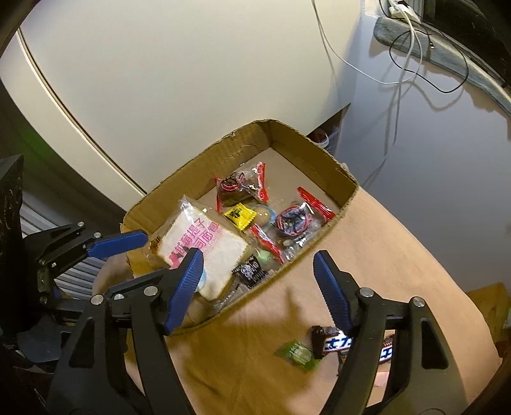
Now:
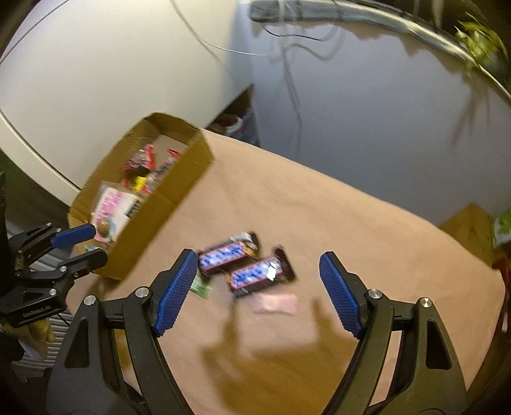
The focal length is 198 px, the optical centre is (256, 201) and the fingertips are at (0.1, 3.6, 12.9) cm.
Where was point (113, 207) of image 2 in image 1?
[202, 244]
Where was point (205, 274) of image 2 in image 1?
[323, 354]
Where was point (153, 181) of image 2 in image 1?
[269, 223]
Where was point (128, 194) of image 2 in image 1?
[228, 232]
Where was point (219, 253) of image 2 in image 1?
[347, 339]
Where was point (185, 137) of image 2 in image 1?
[307, 166]
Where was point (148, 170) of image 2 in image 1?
[256, 201]
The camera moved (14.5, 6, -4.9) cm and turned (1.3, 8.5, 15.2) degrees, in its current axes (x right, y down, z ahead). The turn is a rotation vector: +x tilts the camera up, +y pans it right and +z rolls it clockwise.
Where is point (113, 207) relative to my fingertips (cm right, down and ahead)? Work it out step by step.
Match in image 1: (202, 244)
Lens distortion: too large to triangulate
Depth ~ 24.0 cm
Right of the camera ~ -21.5 cm
Down from the camera ~ 0.8 cm
Offset = (right, down, depth) - fingertips = (-21.5, 0.8, 24.0) - (0.1, 3.6, 12.9) = (-21.6, -2.8, 11.1) cm
Between the fingers? no
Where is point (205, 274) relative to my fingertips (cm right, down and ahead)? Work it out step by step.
Match in image 1: (323, 354)
Lens distortion: too large to triangulate
Depth ~ 20.5 cm
Right of the camera ~ -5.7 cm
Down from the camera ~ 8.2 cm
Offset = (right, down, depth) - fingertips = (-5.7, 8.2, 20.5) - (0.1, 3.6, 12.9) = (-5.8, 4.6, 7.6) cm
Between the fingers? no
